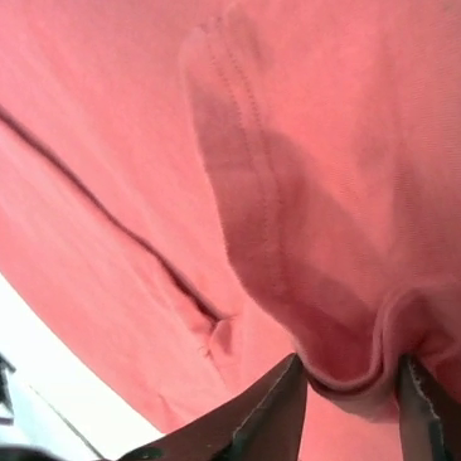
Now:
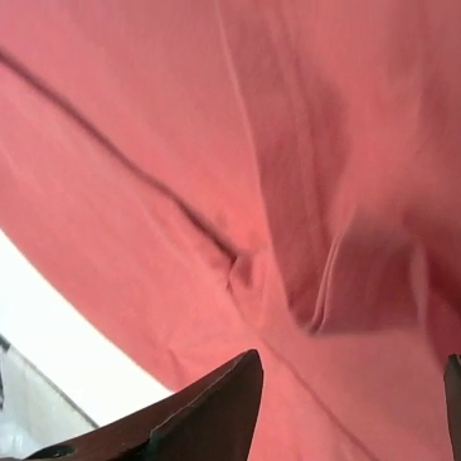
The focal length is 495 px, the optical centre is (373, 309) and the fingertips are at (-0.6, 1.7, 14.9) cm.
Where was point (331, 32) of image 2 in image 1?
[300, 117]
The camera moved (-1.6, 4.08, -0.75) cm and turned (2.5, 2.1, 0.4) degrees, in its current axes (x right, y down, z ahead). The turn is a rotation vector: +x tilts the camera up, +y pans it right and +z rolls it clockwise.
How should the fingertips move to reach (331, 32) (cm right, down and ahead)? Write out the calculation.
In image 1: (300, 117)
Lens distortion: small
Corrected for the turn = (300, 117) rotated by (-2.5, -2.1, -0.4) degrees = (281, 141)
Shift in y = 141 - 32 = 109 px
Pixels from centre = 141 - 309 = -168 px
Depth = (focal length * move down - pixels from centre * move ahead) / shift = (495 * 4.08 - (-168) * (-0.75)) / 109 = (2019.6 - 126) / 109 = 1893.6 / 109 = 17.4 cm
Right of the camera = (x - centre x) * depth / focal length = (331 - 373) * 17.4 / 495 = -1.5 cm
Down from the camera = (y - centre y) * depth / focal length = (32 - 309) * 17.4 / 495 = -9.7 cm
Offset = (right, down, depth) - fingertips = (-1.5, -9.7, 17.4) - (-0.6, 1.7, 14.9) = (-0.9, -11.4, 2.5) cm
Would closing now pinch that exact spot? no
